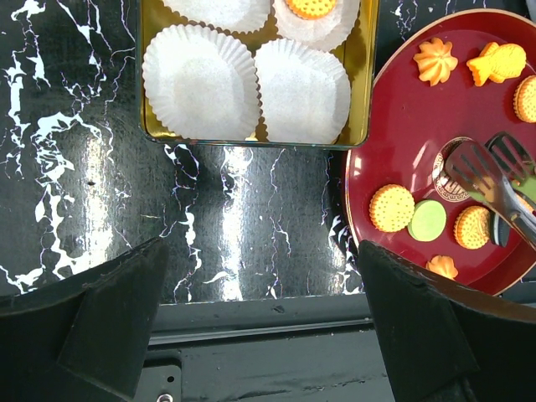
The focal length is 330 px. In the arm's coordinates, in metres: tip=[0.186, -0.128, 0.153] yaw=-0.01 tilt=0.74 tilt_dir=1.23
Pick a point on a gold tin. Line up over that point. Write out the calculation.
Gold tin: pixel (362, 84)
Spot straight below the gripper: (218, 198)
Offset right in the image ~ 0.111 m
Offset up in the image ~ 0.096 m
Image right, in the arm's axes = (cos(yaw), sin(yaw)) = (cos(-0.01), sin(-0.01)) = (1.000, -0.010)
Image up, in the arm's axes = (-sin(yaw), cos(yaw)) = (0.010, 1.000)
Move = offset right * image right + offset up * image up = 0.111 * (1.000, -0.010) + 0.096 * (0.010, 1.000) = (0.112, 0.095) m
Target = tip + move = (0.186, -0.128) + (0.112, 0.095) = (0.298, -0.033) m
Length of the move = sqrt(0.112**2 + 0.095**2) = 0.147 m
Lined up before moving (within 0.02 m)? 0.147 >= 0.02, so no
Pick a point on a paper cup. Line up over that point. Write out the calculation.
Paper cup: pixel (339, 21)
Spot straight below the gripper: (218, 198)
Offset right in the image ~ 0.102 m
Offset up in the image ~ 0.152 m
Image right, in the arm's axes = (cos(yaw), sin(yaw)) = (cos(-0.01), sin(-0.01)) = (1.000, -0.010)
Image up, in the arm's axes = (-sin(yaw), cos(yaw)) = (0.010, 1.000)
Move = offset right * image right + offset up * image up = 0.102 * (1.000, -0.010) + 0.152 * (0.010, 1.000) = (0.104, 0.151) m
Target = tip + move = (0.186, -0.128) + (0.104, 0.151) = (0.290, 0.023) m
Length of the move = sqrt(0.104**2 + 0.151**2) = 0.183 m
Lined up before moving (within 0.02 m)? 0.183 >= 0.02, so no
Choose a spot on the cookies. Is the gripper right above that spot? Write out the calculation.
Cookies: pixel (392, 208)
Spot straight below the gripper: (218, 198)
Offset right in the image ~ 0.168 m
Offset up in the image ~ -0.012 m
Image right, in the arm's axes = (cos(yaw), sin(yaw)) = (cos(-0.01), sin(-0.01)) = (1.000, -0.010)
Image up, in the arm's axes = (-sin(yaw), cos(yaw)) = (0.010, 1.000)
Move = offset right * image right + offset up * image up = 0.168 * (1.000, -0.010) + (-0.012) * (0.010, 1.000) = (0.168, -0.014) m
Target = tip + move = (0.186, -0.128) + (0.168, -0.014) = (0.354, -0.142) m
Length of the move = sqrt(0.168**2 + (-0.014)**2) = 0.169 m
Lined up (within 0.02 m)? 0.169 >= 0.02, so no
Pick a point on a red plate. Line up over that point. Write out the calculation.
Red plate: pixel (402, 117)
Spot straight below the gripper: (218, 198)
Offset right in the image ~ 0.180 m
Offset up in the image ~ 0.076 m
Image right, in the arm's axes = (cos(yaw), sin(yaw)) = (cos(-0.01), sin(-0.01)) = (1.000, -0.010)
Image up, in the arm's axes = (-sin(yaw), cos(yaw)) = (0.010, 1.000)
Move = offset right * image right + offset up * image up = 0.180 * (1.000, -0.010) + 0.076 * (0.010, 1.000) = (0.181, 0.074) m
Target = tip + move = (0.186, -0.128) + (0.181, 0.074) = (0.367, -0.054) m
Length of the move = sqrt(0.181**2 + 0.074**2) = 0.196 m
Lined up before moving (within 0.02 m)? 0.196 >= 0.02, so no
